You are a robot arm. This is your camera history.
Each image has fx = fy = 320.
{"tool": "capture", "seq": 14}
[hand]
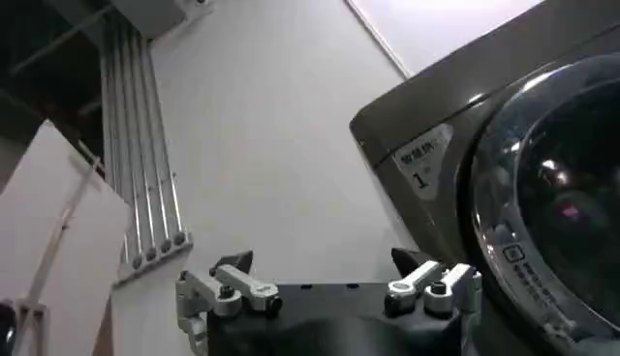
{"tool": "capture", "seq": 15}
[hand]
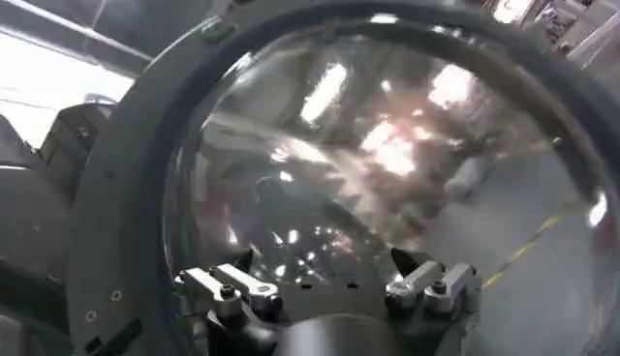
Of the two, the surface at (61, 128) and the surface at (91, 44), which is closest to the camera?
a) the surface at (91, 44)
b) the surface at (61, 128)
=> b) the surface at (61, 128)
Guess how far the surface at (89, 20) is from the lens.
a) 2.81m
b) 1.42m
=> a) 2.81m
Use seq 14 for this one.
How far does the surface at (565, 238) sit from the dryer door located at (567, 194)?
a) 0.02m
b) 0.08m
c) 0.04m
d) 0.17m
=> b) 0.08m
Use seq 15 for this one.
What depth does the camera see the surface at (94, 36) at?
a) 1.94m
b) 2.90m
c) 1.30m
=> b) 2.90m
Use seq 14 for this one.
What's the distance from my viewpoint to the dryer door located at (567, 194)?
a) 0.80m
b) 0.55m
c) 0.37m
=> b) 0.55m
